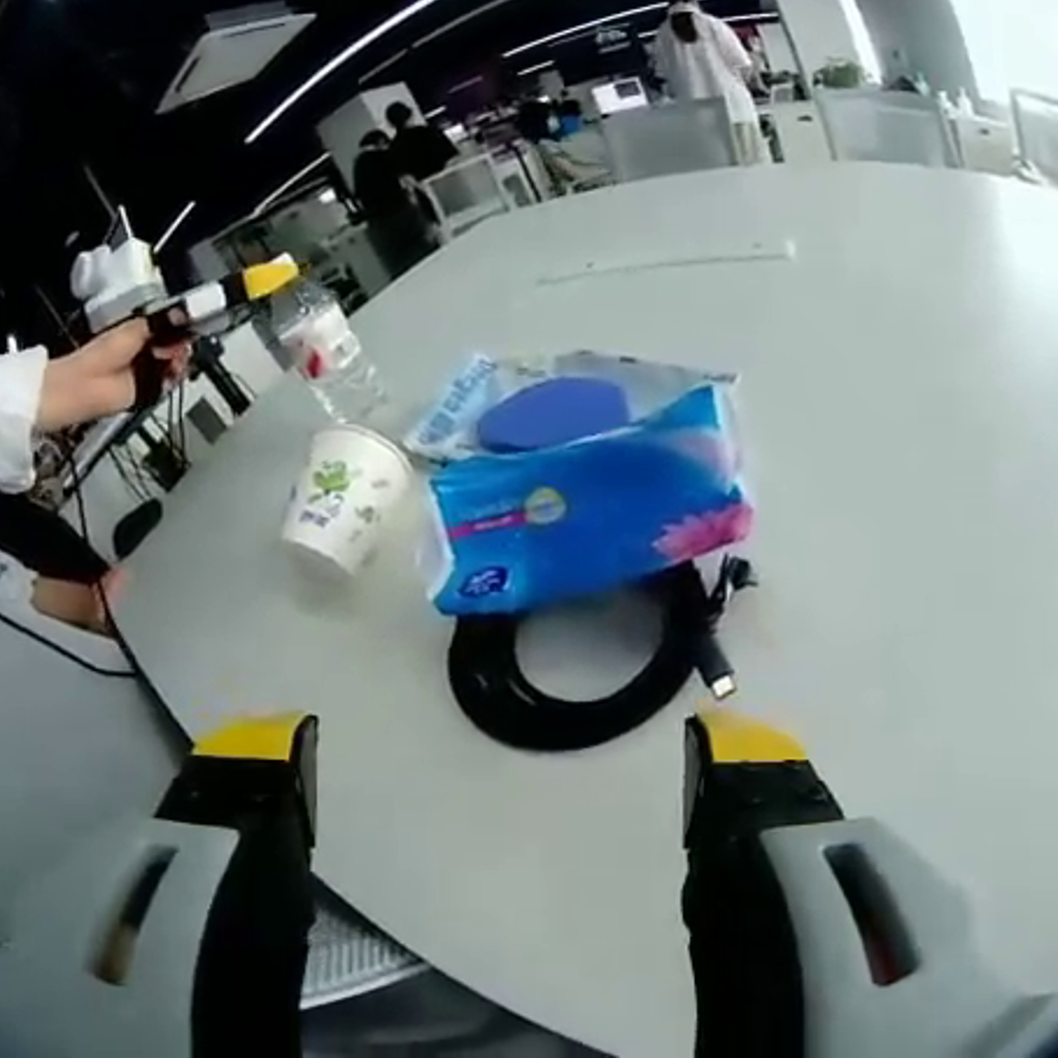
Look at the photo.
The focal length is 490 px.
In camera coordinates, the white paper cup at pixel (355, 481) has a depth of 27 cm.
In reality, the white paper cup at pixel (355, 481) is 6 cm wide.
